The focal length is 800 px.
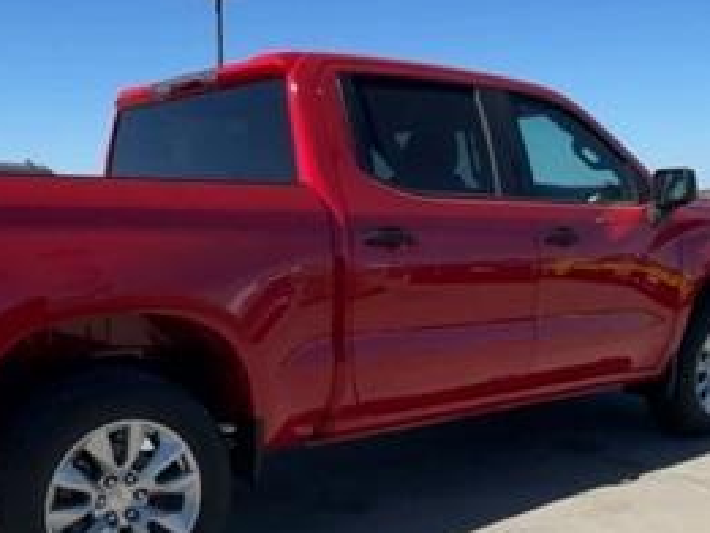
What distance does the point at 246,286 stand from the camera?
113 inches

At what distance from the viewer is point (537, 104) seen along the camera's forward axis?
14.3 ft

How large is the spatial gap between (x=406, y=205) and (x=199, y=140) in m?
1.04

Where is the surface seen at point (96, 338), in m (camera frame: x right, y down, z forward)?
(-0.89, 0.25, 2.66)

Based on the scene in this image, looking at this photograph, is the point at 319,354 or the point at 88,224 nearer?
the point at 88,224

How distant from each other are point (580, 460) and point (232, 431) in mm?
2251

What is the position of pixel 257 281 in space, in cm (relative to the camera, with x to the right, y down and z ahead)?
(-36, 5, 291)

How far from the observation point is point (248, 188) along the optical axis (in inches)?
117

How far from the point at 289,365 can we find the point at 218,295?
44cm

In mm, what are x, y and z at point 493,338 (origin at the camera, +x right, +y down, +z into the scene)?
(611, 338, 3851)

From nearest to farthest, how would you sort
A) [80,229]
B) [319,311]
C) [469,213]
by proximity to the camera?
[80,229] → [319,311] → [469,213]

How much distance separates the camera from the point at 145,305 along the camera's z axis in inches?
104

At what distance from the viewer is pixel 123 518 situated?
2.63m

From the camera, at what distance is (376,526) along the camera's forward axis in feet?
11.9

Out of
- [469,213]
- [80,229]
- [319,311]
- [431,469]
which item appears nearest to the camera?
[80,229]

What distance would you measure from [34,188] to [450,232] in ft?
5.97

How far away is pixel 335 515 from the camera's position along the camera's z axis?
12.3 feet

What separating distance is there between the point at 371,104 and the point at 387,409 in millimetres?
1294

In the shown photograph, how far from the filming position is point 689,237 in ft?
16.4

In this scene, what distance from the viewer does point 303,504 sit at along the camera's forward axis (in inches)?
152

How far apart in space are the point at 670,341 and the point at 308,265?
271cm

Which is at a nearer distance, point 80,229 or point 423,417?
point 80,229
